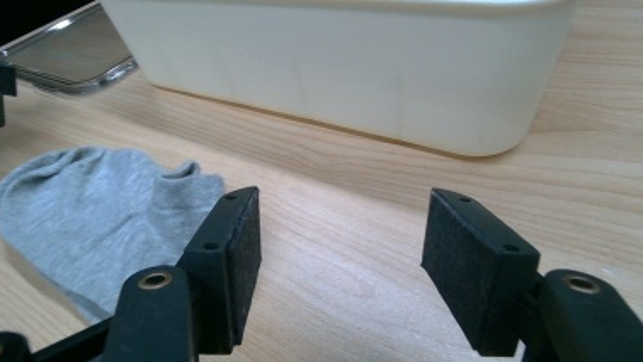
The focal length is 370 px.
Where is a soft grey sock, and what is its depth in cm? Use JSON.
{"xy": [101, 216], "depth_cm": 18.8}
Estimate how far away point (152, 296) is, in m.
0.063
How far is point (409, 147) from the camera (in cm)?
19.8
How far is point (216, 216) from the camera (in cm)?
8.5
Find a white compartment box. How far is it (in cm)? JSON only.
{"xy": [422, 72], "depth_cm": 15.8}
